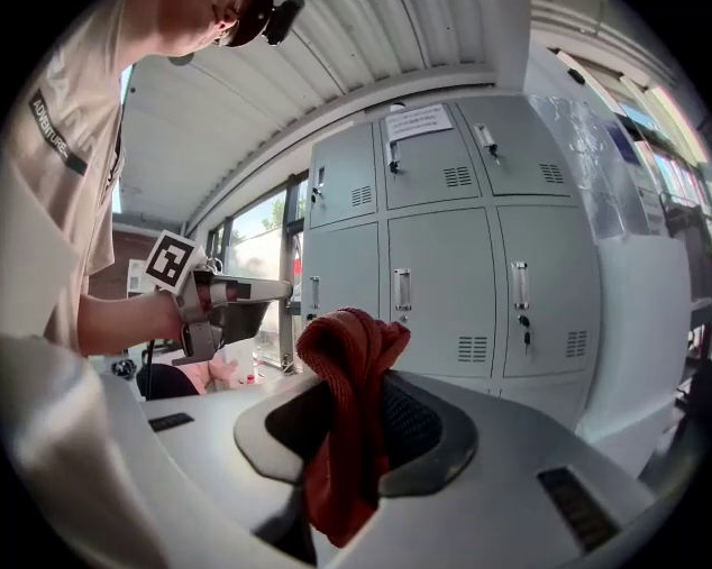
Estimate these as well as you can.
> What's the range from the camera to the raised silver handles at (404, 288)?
Somewhere near 43.1 cm.
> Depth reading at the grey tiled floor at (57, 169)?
I can't answer that: there isn't a grey tiled floor in the photo.
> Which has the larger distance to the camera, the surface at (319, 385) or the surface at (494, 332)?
My answer is the surface at (494, 332).
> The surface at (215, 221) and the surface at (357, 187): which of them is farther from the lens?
It would be the surface at (215, 221).
